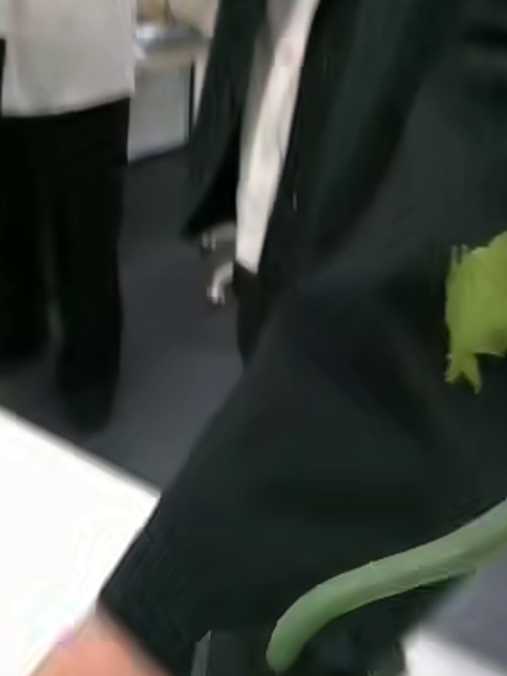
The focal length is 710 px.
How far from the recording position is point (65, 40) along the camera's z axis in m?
1.287

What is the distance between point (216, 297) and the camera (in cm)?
228.5

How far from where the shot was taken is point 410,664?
1.536 ft

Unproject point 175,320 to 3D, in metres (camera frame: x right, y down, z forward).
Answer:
(-0.240, -0.055, 2.189)

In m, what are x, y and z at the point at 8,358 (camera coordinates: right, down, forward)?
(-0.658, 0.053, 1.913)

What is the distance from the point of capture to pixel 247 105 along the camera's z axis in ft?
1.654

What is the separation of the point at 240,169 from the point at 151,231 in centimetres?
226.4

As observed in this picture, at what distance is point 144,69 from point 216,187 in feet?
5.457

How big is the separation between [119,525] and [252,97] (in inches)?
13.20

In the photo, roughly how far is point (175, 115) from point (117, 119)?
2.061 m

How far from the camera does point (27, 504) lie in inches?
22.08

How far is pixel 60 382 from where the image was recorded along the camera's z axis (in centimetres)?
179.2

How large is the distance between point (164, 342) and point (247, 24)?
5.396 ft

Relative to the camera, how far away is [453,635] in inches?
53.86

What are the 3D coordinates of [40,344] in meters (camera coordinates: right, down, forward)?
(-0.579, 0.015, 1.937)

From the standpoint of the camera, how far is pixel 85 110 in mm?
1370

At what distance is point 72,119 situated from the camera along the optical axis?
4.500 ft
